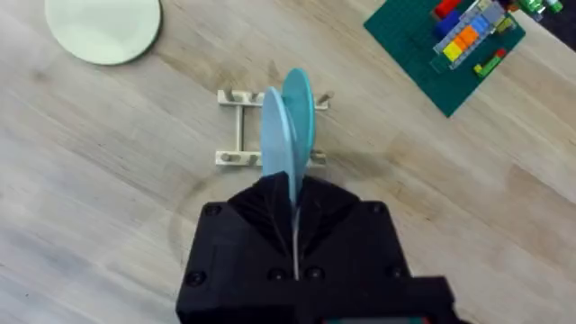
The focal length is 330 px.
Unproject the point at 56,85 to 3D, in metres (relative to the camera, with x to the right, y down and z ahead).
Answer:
(-0.253, -0.078, 0.352)

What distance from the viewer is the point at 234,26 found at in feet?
1.25

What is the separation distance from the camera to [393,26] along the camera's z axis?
40.9cm

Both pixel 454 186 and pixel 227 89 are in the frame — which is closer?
pixel 227 89

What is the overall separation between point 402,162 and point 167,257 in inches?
11.88

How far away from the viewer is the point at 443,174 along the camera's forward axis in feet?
1.39

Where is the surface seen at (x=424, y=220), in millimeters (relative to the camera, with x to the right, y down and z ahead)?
(168, 80, 418)

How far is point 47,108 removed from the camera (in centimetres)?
35.1

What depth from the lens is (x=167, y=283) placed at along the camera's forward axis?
371 millimetres

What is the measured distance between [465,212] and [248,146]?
0.29 m

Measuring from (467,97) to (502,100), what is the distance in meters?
0.05

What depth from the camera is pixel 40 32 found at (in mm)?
350

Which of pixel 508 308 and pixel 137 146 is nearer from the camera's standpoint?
pixel 137 146

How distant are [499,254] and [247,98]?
384 mm

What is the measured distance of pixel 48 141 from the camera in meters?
0.35

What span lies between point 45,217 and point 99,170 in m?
0.07

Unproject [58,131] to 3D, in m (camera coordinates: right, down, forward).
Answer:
(-0.251, -0.027, 0.353)

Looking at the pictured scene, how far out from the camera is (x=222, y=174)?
380 mm

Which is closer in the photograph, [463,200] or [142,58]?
[142,58]

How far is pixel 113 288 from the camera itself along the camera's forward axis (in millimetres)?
362

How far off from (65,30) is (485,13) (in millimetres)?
445
